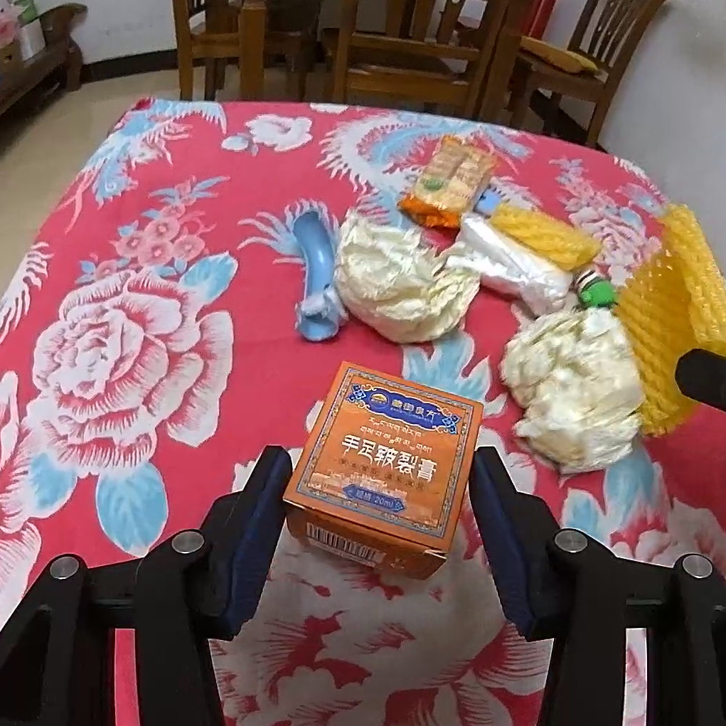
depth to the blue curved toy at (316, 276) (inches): 8.7
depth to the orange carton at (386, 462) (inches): 4.5
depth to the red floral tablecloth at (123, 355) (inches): 7.3
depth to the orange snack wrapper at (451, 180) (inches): 10.9
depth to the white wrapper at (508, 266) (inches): 9.0
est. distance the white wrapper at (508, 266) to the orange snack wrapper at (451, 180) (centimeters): 8.6
